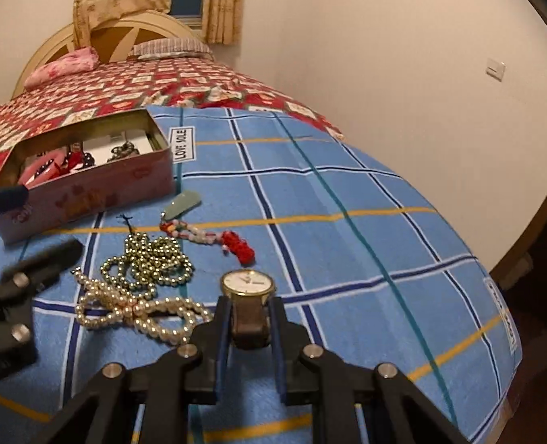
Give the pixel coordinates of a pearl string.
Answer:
[134,314]

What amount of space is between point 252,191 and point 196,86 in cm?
48.9

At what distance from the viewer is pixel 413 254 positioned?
206mm

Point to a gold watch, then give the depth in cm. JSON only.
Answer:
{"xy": [249, 283], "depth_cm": 12.6}

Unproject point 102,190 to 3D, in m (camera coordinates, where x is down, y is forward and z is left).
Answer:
(-0.031, 0.176, 0.146)

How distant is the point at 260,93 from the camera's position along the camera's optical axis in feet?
1.880

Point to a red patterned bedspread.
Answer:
[114, 88]

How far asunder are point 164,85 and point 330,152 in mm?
613

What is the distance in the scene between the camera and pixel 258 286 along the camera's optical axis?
12.5 centimetres

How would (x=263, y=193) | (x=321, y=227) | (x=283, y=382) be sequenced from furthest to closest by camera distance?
(x=263, y=193) → (x=321, y=227) → (x=283, y=382)

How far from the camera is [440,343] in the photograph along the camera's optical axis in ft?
0.449

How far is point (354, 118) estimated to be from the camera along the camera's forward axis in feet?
4.628

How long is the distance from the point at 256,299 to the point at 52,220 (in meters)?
0.197

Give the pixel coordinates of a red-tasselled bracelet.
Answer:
[239, 245]

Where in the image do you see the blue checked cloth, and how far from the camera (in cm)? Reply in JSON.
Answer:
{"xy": [335, 209], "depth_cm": 23.8}

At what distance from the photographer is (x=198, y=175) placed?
0.818 feet

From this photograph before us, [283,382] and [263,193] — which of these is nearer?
[283,382]

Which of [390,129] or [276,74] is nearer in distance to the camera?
[390,129]

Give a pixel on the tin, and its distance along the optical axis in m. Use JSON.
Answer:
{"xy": [94, 197], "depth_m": 0.174}

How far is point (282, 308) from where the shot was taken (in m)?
0.101

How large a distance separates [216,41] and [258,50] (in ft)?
1.491

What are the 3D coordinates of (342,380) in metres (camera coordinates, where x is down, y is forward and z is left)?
(0.043, 0.057, -0.021)

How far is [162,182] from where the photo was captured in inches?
8.30
